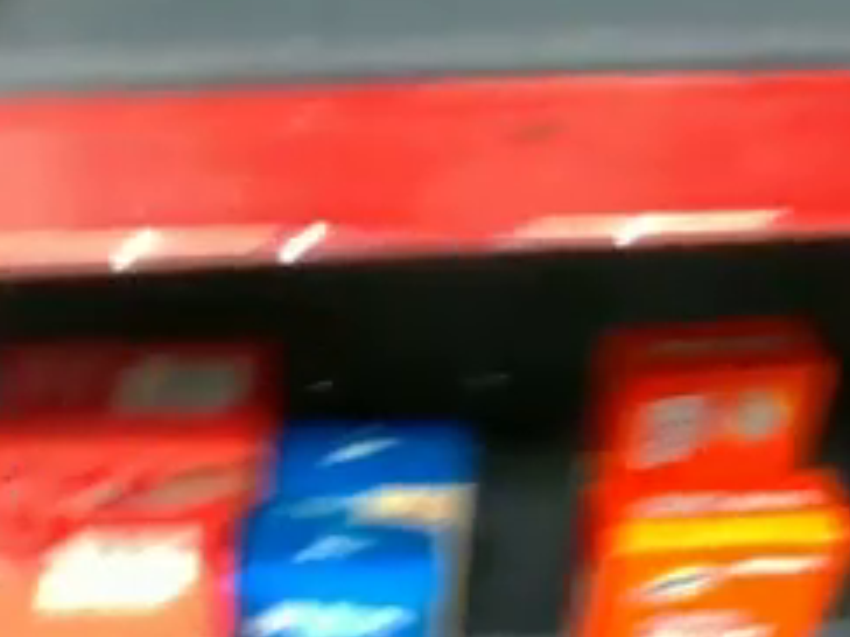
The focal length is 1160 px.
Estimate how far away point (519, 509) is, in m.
0.705
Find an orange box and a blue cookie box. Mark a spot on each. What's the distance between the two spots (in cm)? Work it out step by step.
Orange box: at (722, 561), depth ≈ 48.8 cm
Blue cookie box: at (341, 582), depth ≈ 52.1 cm
Gap in the image plane ≈ 16.1 cm
Depth gap = 52.1 - 48.8 = 3.3 cm
Total distance = √(gap in the image plane² + depth gap²) = √(16.1² + 3.3²) = 16.4 cm
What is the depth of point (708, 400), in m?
0.561
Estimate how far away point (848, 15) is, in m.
0.292
